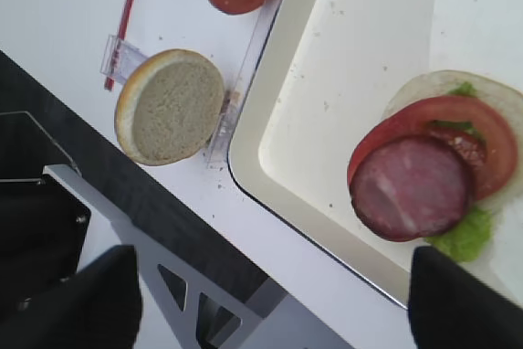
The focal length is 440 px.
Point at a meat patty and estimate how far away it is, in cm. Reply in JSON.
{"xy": [410, 187], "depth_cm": 22.6}
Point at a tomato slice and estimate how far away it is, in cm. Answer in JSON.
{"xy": [478, 139], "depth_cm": 22.3}
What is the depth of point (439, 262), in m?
0.105
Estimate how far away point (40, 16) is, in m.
0.490
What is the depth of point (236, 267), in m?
1.273
